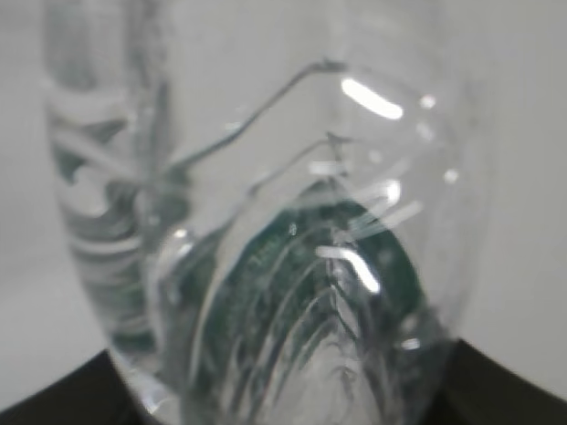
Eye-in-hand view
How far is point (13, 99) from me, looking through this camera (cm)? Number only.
20.8
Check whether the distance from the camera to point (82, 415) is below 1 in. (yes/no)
no
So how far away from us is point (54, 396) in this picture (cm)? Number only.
6.9
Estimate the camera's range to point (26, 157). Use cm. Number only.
21.9
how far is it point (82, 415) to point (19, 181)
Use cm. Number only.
19.0
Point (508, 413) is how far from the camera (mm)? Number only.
61
